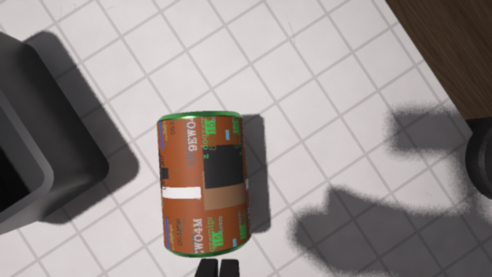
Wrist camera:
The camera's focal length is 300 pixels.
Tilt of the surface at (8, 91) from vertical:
0°
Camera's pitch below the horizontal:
88°
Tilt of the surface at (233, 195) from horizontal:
42°
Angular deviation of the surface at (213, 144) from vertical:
71°
